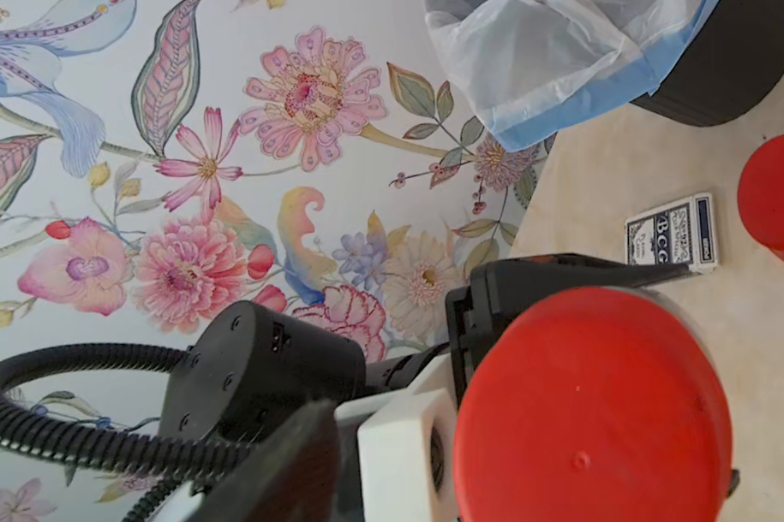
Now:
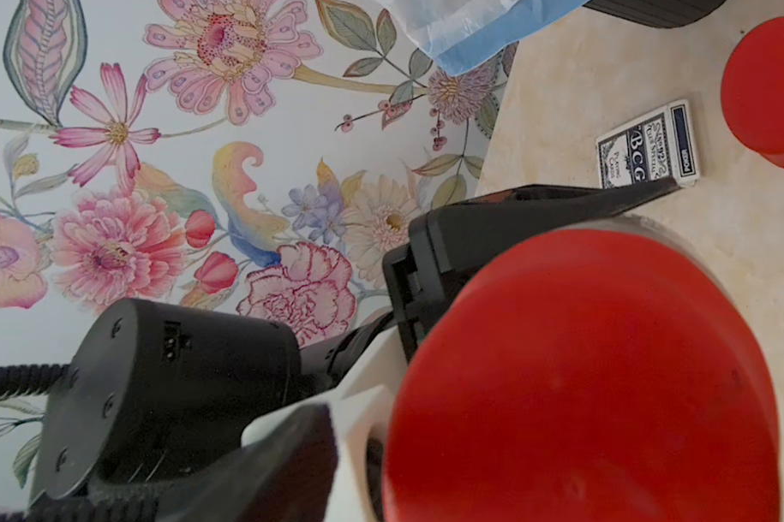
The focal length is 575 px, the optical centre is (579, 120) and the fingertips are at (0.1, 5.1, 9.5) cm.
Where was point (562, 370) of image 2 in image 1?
[584, 380]
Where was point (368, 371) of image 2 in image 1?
[431, 379]
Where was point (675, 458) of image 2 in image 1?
[656, 452]
